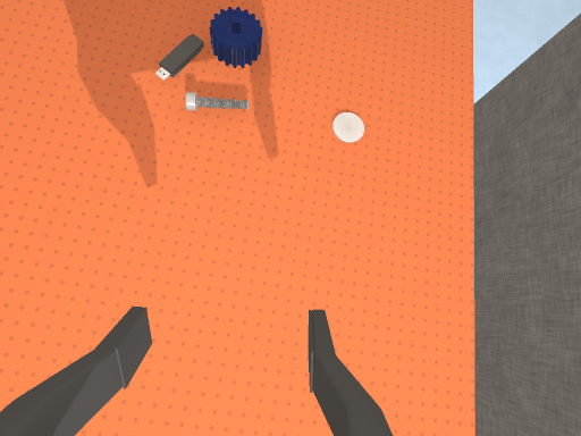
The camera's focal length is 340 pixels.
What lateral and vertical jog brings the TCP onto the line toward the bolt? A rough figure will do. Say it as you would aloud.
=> three centimetres to the left / ten centimetres up
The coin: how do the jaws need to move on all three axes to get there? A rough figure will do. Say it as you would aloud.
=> seven centimetres to the right / eight centimetres up / fourteen centimetres forward
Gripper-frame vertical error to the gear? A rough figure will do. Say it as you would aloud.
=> fourteen centimetres up
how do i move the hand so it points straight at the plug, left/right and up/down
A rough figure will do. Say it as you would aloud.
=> six centimetres to the left / thirteen centimetres up
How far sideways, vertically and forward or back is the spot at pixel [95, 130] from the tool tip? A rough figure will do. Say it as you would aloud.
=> eleven centimetres to the left / eight centimetres up / eleven centimetres forward
